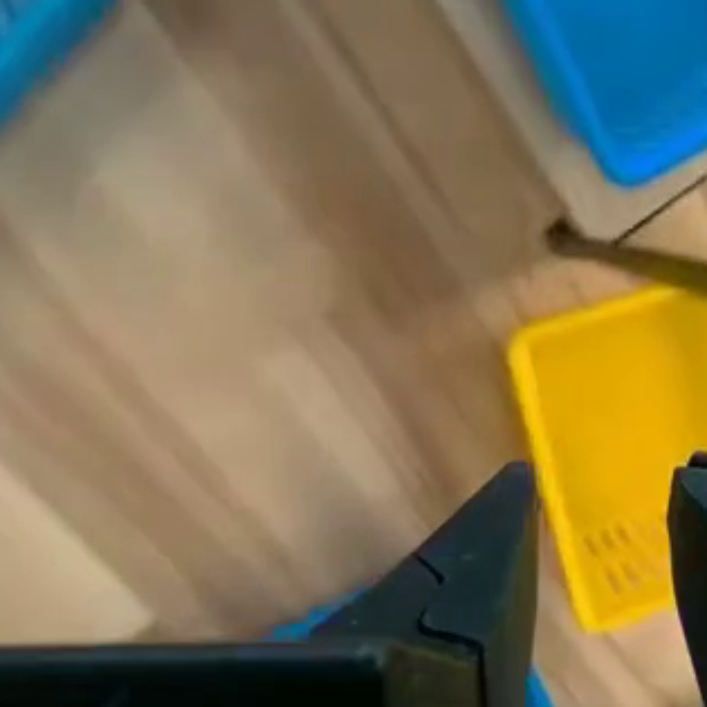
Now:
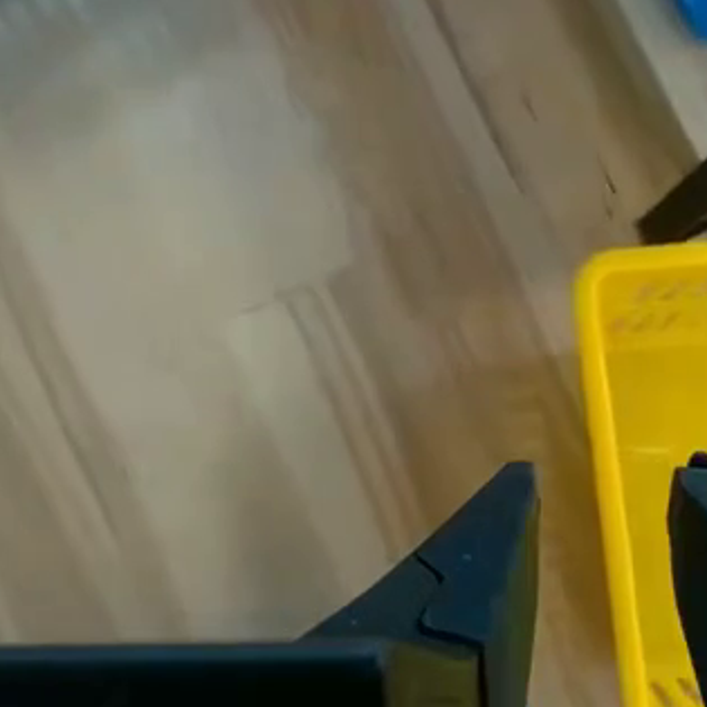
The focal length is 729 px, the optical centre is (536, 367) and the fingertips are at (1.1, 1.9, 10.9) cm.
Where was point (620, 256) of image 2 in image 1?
[543, 326]
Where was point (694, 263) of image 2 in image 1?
[595, 318]
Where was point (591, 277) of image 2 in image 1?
[523, 340]
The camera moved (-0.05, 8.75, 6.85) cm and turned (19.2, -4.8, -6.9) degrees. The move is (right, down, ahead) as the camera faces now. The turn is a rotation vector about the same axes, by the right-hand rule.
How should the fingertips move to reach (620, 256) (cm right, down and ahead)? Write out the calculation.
Match in image 1: (543, 326)
Lens distortion: small
Without the rotation = (543, 326) rotated by (-19.2, 4.8, 6.9) degrees = (596, 581)
Disparity in y = 581 - 256 = 325 px
Pixels from centre = 581 - 367 = 214 px
Depth = (focal length × move down - pixels from centre × move ahead) / disparity = (729 × 8.75 - 214 × 6.85) / 325 = (6378.75 - 1465.9) / 325 = 4912.85 / 325 = 15.1 cm
Right of the camera = (x - centre x) × depth / focal length = (620 - 536) × 15.1 / 729 = 1.7 cm
Down from the camera = (y - centre y) × depth / focal length = (256 - 367) × 15.1 / 729 = -2.3 cm
From the fingertips = (right, down, depth) - fingertips = (1.7, -2.3, 15.1) - (1.1, 1.9, 10.9) = (0.6, -4.2, 4.2) cm
Between the fingers? no
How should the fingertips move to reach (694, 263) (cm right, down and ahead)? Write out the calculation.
Match in image 1: (595, 318)
Lens distortion: small
Without the rotation = (595, 318) rotated by (-19.2, 4.8, 6.9) degrees = (651, 579)
Disparity in y = 579 - 263 = 316 px
Pixels from centre = 579 - 367 = 212 px
Depth = (focal length × move down - pixels from centre × move ahead) / disparity = (729 × 8.75 - 212 × 6.85) / 316 = (6378.75 - 1452.2) / 316 = 4926.55 / 316 = 15.6 cm
Right of the camera = (x - centre x) × depth / focal length = (694 - 536) × 15.6 / 729 = 3.4 cm
Down from the camera = (y - centre y) × depth / focal length = (263 - 367) × 15.6 / 729 = -2.2 cm
From the fingertips = (right, down, depth) - fingertips = (3.4, -2.2, 15.6) - (1.1, 1.9, 10.9) = (2.3, -4.1, 4.7) cm
Between the fingers? no
